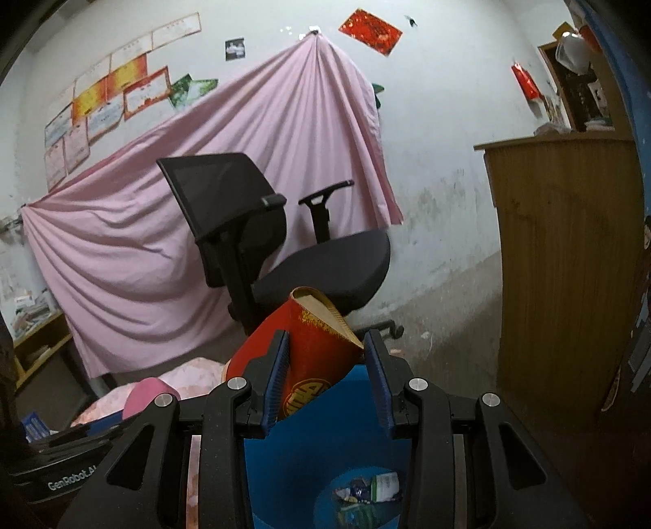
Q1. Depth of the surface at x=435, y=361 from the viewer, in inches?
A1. 33.2 inches

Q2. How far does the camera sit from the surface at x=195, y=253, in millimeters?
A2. 942 millimeters

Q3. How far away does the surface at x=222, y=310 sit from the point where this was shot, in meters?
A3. 1.020 meters

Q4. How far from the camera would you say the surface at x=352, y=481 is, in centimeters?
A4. 35.3 centimeters

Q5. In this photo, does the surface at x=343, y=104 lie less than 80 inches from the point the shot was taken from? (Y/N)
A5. Y

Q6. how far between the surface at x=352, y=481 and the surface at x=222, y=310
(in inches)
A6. 34.0 inches

